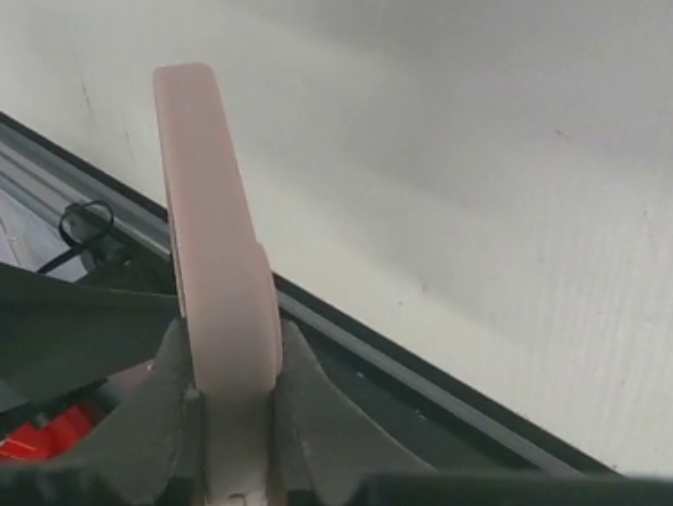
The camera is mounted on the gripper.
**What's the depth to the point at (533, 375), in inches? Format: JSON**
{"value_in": 11.4}

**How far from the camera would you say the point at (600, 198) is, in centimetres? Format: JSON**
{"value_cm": 23.0}

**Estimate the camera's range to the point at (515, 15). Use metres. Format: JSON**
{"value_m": 0.215}

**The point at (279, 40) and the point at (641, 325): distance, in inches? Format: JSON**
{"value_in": 6.8}

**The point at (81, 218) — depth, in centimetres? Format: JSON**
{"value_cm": 52.2}

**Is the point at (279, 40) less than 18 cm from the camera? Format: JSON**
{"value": false}

